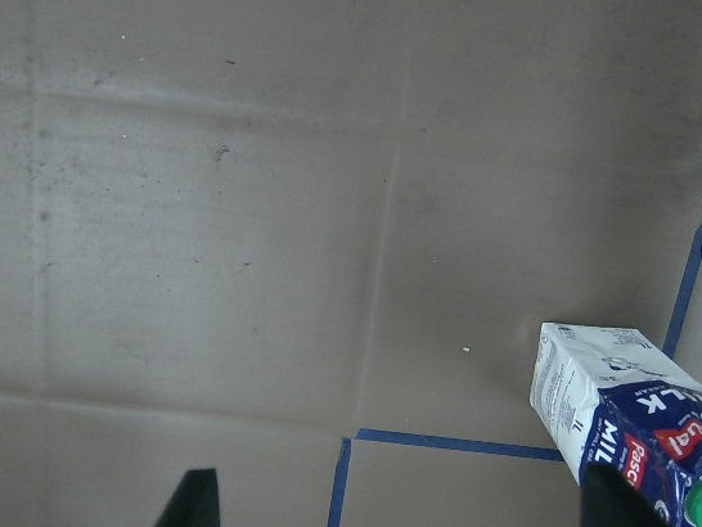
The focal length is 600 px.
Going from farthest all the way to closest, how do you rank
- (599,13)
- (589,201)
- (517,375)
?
(517,375) > (589,201) > (599,13)

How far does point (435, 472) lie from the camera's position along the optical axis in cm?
48.1

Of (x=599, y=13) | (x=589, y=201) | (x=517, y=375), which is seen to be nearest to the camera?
(x=599, y=13)

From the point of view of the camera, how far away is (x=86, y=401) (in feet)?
1.528

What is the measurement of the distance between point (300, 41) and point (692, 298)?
13.43 inches

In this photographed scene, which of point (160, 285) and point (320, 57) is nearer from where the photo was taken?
point (320, 57)

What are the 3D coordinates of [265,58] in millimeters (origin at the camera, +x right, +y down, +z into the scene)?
(-58, -138, 403)

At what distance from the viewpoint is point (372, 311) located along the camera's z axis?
17.63 inches

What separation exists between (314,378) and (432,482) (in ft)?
0.431

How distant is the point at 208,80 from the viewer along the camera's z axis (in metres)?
0.407

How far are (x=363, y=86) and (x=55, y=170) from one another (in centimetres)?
22.3

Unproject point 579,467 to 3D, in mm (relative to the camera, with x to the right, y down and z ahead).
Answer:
(139, 124, 363)

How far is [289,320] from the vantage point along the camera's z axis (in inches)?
17.68

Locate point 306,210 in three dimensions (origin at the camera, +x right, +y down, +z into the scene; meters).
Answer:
(-0.032, -0.038, 0.429)

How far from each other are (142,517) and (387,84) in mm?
394

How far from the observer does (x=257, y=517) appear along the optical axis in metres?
0.491

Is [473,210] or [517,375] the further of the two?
[517,375]

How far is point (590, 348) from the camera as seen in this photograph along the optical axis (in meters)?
0.408

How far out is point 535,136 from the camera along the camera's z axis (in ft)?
1.367

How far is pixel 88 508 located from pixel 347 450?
22.0 centimetres

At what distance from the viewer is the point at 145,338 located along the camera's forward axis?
0.453 m

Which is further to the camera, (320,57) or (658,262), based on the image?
(658,262)

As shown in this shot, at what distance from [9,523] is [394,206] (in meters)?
0.411
